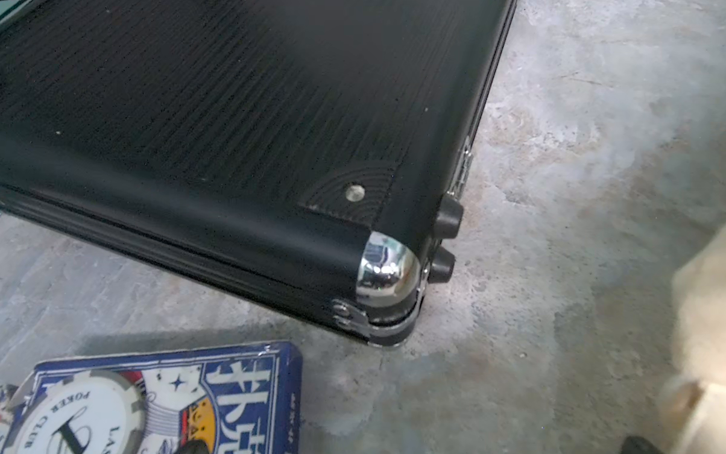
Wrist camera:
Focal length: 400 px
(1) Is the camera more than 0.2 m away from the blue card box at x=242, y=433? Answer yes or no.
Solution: No.
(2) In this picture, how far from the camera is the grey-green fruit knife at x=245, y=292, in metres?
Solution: Not visible.
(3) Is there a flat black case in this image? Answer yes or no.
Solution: Yes.
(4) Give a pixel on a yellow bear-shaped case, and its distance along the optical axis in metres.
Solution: Not in view.
